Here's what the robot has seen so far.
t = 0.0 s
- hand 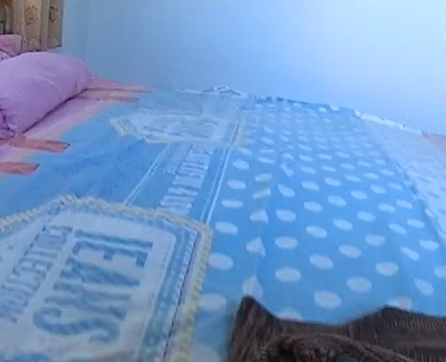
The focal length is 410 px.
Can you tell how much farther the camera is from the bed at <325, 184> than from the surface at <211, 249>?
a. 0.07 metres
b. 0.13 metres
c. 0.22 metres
c
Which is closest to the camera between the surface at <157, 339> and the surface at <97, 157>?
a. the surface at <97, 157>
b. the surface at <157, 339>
b
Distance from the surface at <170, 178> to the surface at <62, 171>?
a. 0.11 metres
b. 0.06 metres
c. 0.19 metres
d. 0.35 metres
c
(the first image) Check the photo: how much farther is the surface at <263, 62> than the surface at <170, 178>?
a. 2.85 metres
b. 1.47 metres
b
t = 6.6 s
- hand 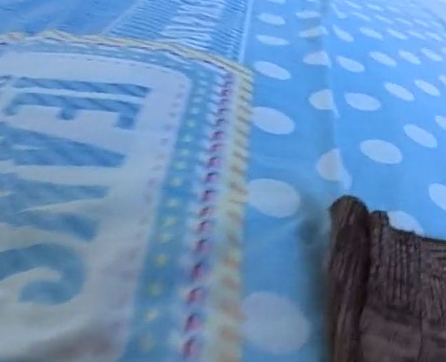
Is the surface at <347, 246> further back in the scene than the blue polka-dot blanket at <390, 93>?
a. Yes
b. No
b
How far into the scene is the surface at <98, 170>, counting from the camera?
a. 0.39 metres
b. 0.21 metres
b
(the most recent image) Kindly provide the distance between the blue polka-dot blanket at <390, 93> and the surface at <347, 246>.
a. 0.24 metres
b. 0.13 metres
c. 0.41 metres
a
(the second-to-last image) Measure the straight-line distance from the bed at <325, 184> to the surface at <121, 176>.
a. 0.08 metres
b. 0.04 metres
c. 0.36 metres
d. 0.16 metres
c
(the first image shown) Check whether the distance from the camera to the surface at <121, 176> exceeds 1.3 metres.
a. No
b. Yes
a
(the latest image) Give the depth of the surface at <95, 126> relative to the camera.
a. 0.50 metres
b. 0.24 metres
b
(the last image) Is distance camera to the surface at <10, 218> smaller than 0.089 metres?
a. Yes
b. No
b
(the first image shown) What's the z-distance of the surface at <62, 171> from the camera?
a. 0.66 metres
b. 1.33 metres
a
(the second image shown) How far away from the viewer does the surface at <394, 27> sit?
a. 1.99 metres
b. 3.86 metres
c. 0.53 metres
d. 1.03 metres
c
